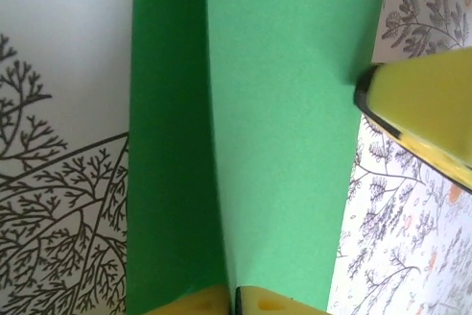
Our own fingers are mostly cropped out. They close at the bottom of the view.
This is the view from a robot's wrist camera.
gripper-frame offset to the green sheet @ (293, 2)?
right: 16 mm, up: 67 mm and forward: 44 mm
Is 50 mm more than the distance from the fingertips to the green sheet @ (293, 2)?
no
